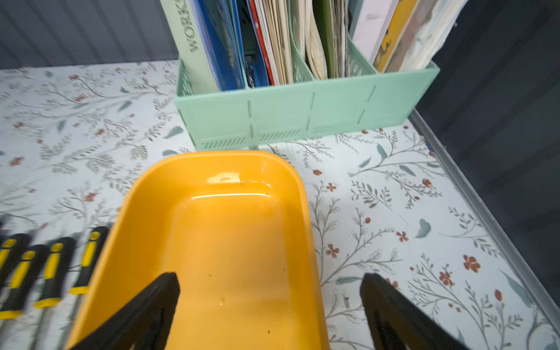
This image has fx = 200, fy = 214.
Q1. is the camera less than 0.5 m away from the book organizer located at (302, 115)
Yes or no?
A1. Yes.

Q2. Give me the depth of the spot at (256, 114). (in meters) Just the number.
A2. 0.254

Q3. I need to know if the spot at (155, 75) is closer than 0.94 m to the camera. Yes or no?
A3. Yes.

